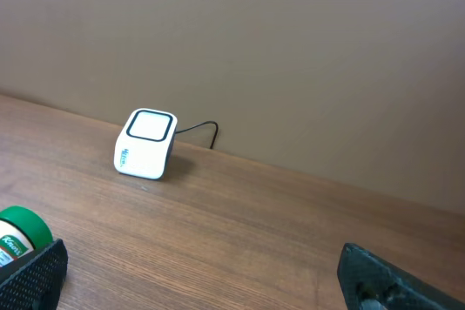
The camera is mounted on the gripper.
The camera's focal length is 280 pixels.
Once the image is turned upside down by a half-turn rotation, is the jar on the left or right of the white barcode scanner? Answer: right
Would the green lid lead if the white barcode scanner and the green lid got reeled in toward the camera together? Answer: yes
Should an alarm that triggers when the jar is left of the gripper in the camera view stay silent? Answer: no
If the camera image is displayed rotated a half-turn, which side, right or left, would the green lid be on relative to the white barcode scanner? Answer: right
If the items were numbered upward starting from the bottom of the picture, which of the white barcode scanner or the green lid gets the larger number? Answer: the white barcode scanner
